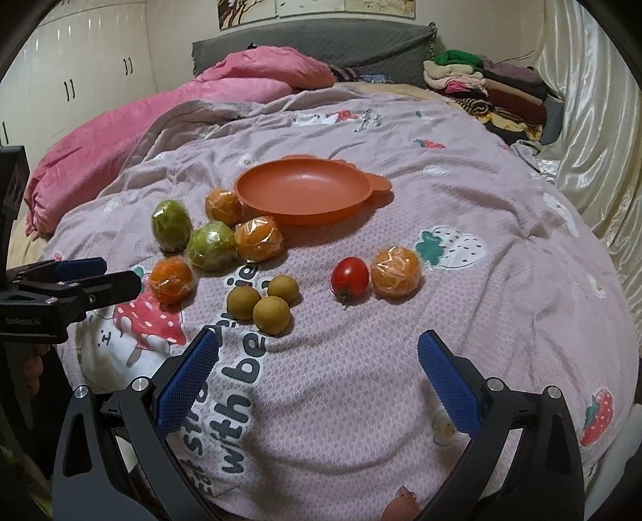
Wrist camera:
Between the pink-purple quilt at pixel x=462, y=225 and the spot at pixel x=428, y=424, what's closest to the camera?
the spot at pixel x=428, y=424
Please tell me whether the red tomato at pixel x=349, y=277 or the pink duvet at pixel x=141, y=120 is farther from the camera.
the pink duvet
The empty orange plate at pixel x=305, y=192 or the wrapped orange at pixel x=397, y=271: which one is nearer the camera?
the wrapped orange
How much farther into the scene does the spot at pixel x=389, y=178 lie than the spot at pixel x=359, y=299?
4.0 inches
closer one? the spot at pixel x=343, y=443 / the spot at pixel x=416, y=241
the spot at pixel x=343, y=443
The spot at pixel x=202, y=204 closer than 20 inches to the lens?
yes
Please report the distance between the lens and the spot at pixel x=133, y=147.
13.8 inches
